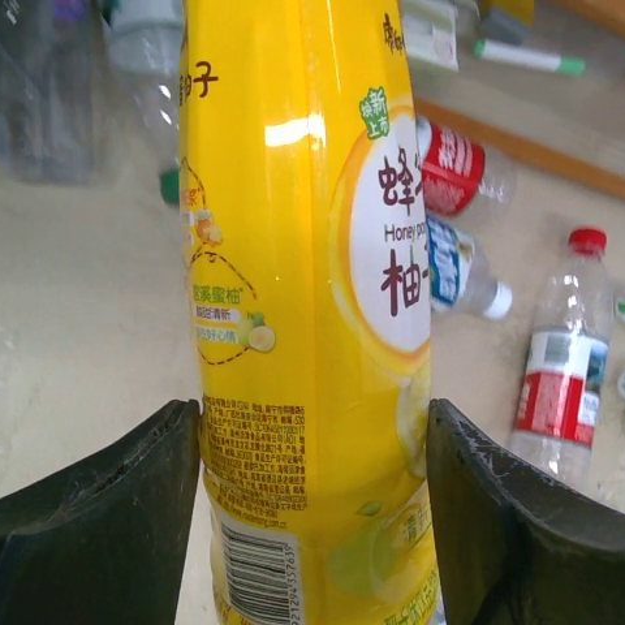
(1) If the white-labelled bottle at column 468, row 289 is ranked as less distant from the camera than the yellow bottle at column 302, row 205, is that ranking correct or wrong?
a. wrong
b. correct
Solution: a.
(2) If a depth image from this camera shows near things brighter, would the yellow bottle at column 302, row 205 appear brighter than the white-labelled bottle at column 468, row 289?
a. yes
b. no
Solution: a.
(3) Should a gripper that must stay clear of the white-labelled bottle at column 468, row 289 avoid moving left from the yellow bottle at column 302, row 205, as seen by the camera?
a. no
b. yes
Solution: a.
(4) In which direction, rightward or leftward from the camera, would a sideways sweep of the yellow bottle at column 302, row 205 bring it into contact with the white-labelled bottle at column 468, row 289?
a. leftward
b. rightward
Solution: b.
